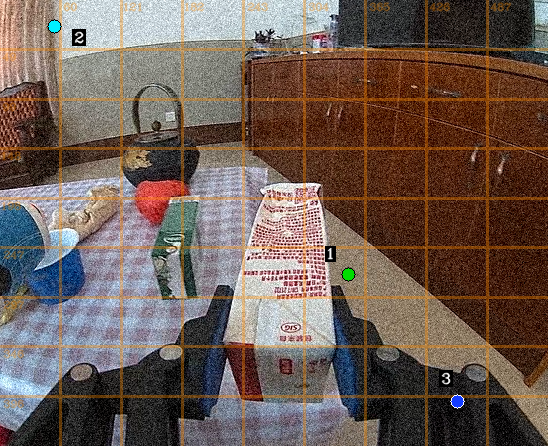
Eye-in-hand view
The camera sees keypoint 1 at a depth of 1041 millimetres.
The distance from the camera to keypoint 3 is 59 millimetres.
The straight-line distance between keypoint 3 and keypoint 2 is 3094 millimetres.
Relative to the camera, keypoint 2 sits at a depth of 1715 millimetres.
